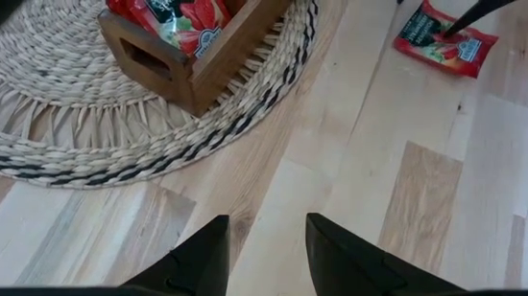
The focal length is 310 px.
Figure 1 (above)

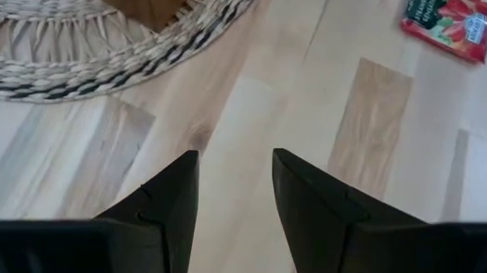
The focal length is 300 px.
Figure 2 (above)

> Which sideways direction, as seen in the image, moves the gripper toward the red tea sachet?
Right.
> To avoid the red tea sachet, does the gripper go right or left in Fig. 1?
Left.
